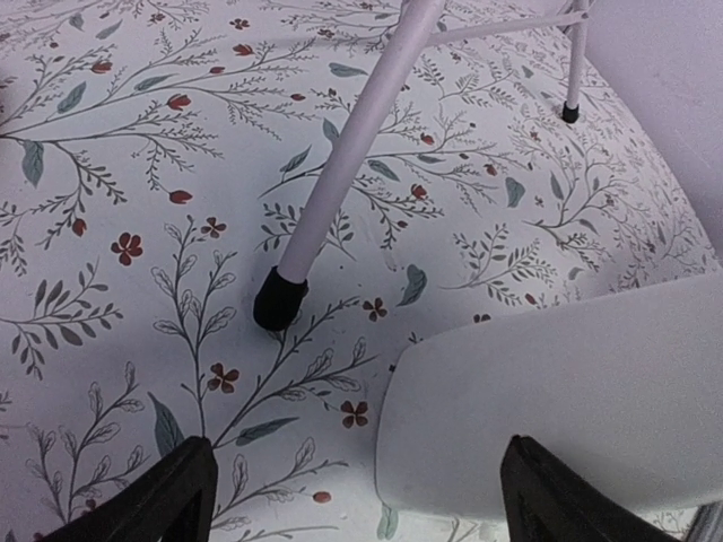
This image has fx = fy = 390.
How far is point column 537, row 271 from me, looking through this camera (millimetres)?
Close to 250 millimetres.
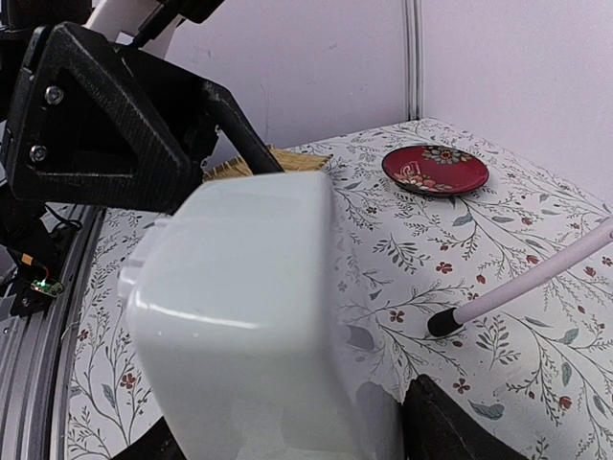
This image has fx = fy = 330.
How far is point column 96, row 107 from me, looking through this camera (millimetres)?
Close to 96 millimetres.
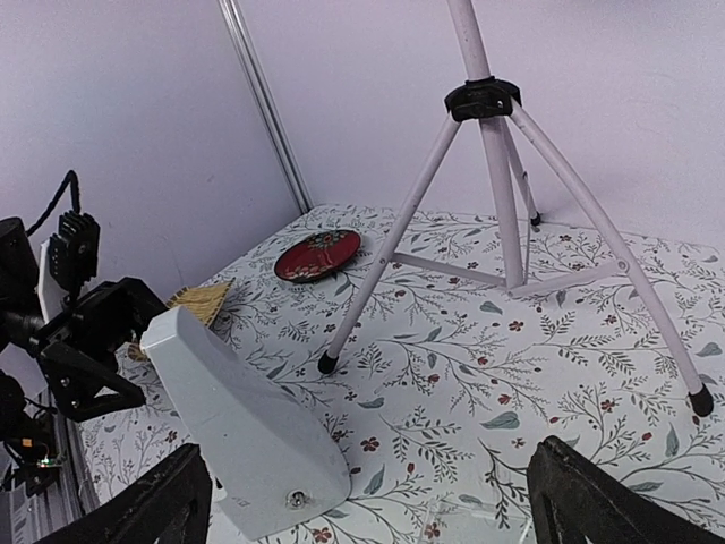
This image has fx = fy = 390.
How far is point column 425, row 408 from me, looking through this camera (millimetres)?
Close to 348 millimetres.
